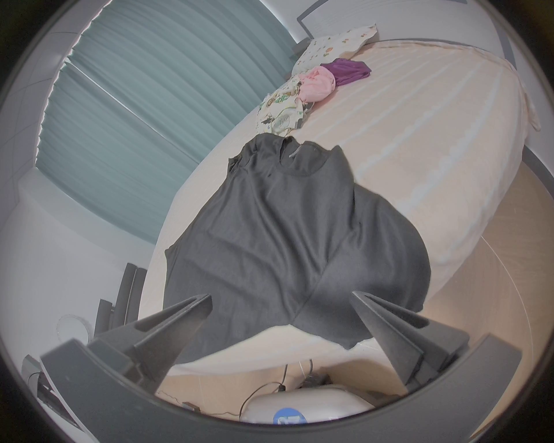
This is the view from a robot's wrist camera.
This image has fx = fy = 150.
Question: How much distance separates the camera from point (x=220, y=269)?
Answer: It's 26.2 centimetres away.

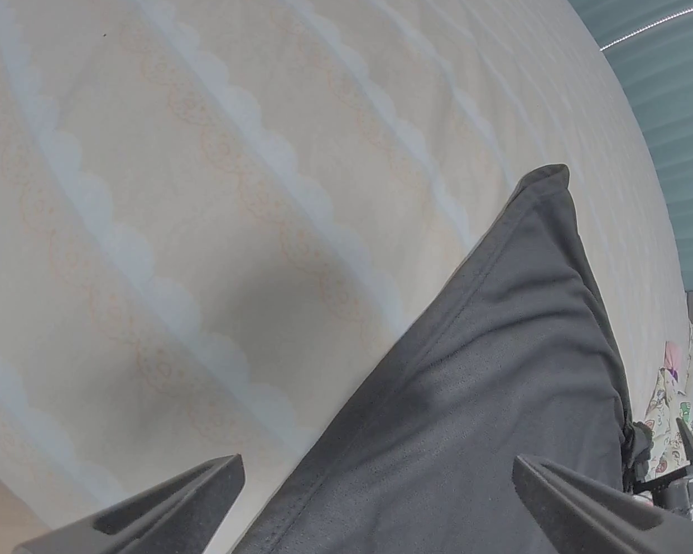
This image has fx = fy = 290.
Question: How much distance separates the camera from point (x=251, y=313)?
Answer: It's 11.9 centimetres away.

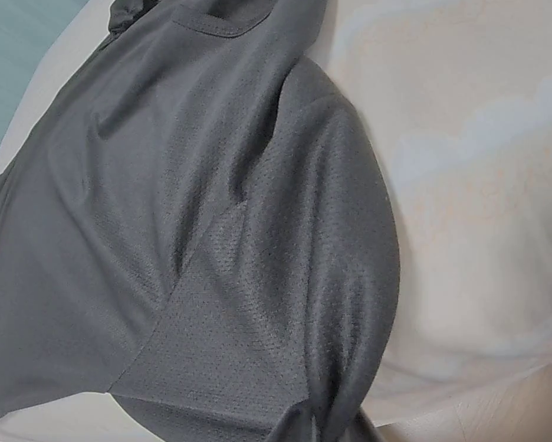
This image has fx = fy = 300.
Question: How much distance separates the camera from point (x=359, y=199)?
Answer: It's 8.7 centimetres away.

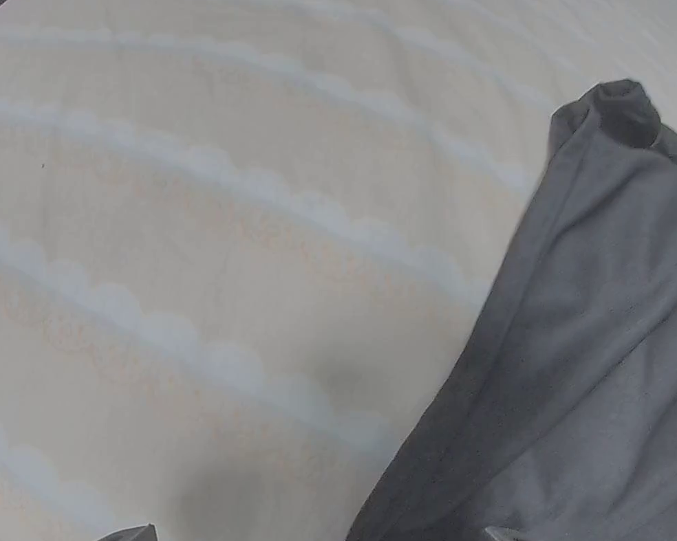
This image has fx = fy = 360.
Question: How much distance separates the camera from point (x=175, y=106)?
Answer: It's 17.6 centimetres away.

